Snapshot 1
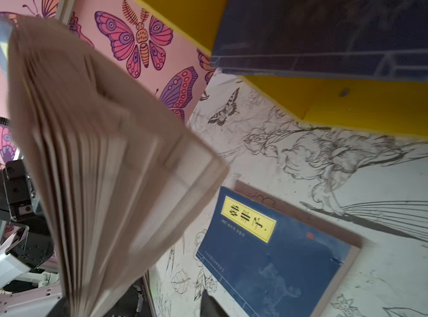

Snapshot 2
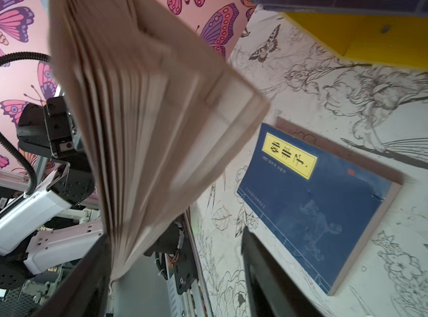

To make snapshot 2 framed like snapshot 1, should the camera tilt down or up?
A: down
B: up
B: up

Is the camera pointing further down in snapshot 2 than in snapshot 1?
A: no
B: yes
B: yes

